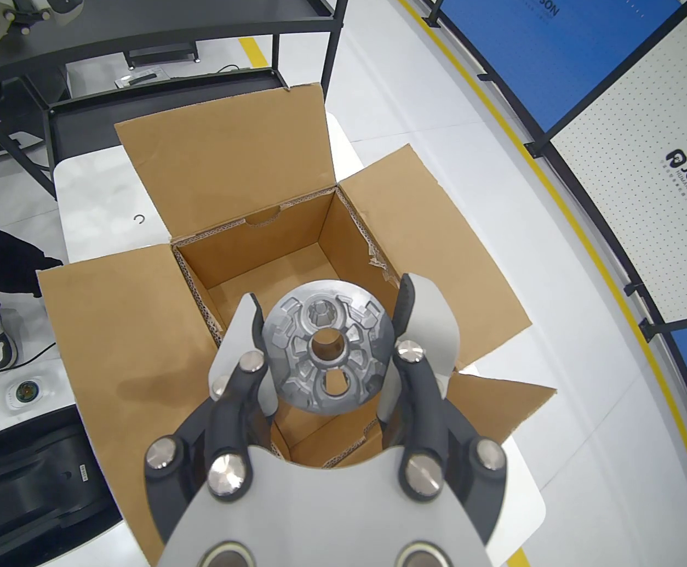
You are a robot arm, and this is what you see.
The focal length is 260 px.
> Need depth of the surface at column 598, row 442 from the camera. Answer in cm. Answer in a sentence.
The camera is separated from the surface at column 598, row 442 by 128.5 cm.
> Quick one: depth of the surface at column 362, row 272? Answer in cm. Answer in a sentence.
Judging by eye, the surface at column 362, row 272 is 42.2 cm from the camera.
> What's the distance from my viewpoint to the surface at column 431, row 195? Answer in cm. Answer in a sentence.
The camera is separated from the surface at column 431, row 195 by 37.8 cm.
> what's the real distance the surface at column 595, row 197 to the surface at column 598, row 442
Answer in cm. Answer in a sentence.
Measured in 3D, the distance from the surface at column 595, row 197 to the surface at column 598, row 442 is 159.5 cm.
> The surface at column 595, row 197 or the surface at column 252, row 277, which one's closer? Answer in a sentence.
The surface at column 252, row 277 and the surface at column 595, row 197 differ in depth, and the closer of them is the surface at column 252, row 277.
